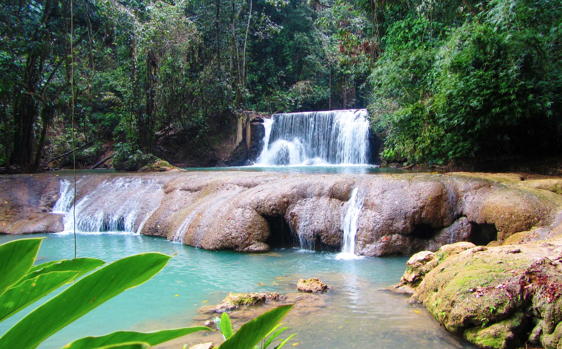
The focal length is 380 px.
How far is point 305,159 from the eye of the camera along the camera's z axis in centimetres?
1786

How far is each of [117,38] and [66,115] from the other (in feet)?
14.3

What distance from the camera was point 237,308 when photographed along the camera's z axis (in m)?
4.25

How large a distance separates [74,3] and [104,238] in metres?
7.45

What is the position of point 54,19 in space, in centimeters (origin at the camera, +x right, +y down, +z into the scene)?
(-663, -453, 1123)

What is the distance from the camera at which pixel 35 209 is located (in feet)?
33.9

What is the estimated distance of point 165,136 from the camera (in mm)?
19016

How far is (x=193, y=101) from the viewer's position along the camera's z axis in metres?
18.4

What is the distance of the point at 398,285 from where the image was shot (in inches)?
196

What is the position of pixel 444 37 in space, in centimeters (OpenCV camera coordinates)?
(495, -416, 1162)

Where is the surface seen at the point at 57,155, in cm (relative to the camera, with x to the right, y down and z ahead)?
(-997, -83, 1712)

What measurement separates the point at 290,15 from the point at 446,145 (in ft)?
60.4

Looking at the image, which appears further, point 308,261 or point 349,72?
point 349,72

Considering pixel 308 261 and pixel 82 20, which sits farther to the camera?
pixel 82 20

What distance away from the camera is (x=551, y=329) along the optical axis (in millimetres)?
3176

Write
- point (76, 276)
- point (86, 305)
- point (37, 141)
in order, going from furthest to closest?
point (37, 141), point (76, 276), point (86, 305)

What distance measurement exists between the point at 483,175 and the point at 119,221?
8.28m

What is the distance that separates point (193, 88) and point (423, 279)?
1577 cm

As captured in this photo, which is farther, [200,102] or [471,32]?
[200,102]

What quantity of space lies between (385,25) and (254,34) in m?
9.80

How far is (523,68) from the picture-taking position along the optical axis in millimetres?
8406

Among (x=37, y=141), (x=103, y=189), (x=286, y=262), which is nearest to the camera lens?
(x=286, y=262)

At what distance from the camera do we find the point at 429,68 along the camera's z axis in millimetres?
10781
